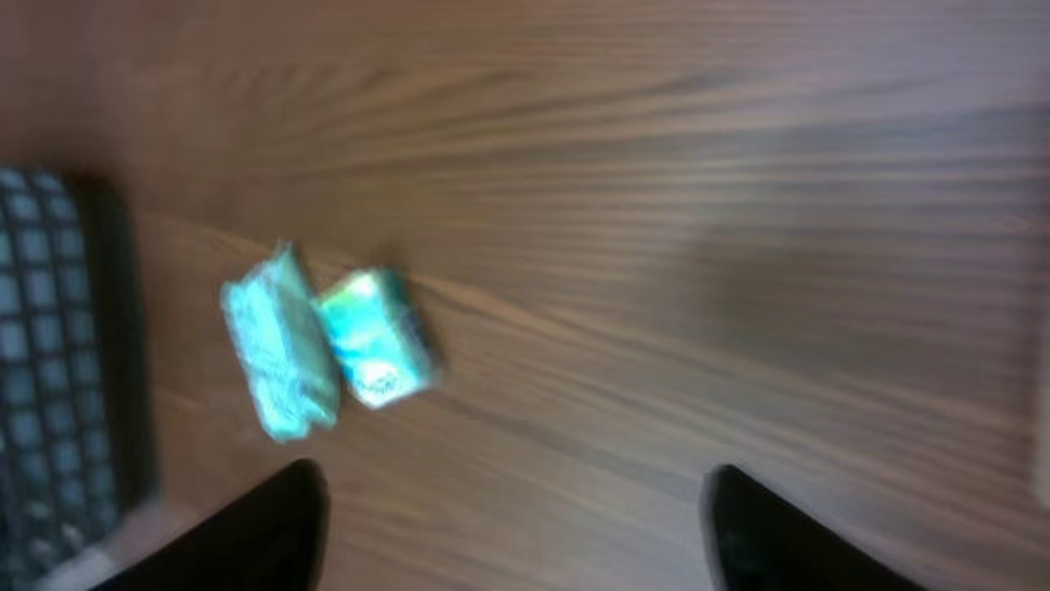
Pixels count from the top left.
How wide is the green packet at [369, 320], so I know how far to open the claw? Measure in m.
0.058 metres
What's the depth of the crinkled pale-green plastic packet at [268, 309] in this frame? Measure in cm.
36.6 centimetres
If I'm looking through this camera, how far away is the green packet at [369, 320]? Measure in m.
0.323 metres
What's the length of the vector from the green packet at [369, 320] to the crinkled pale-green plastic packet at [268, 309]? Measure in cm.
9.3 centimetres
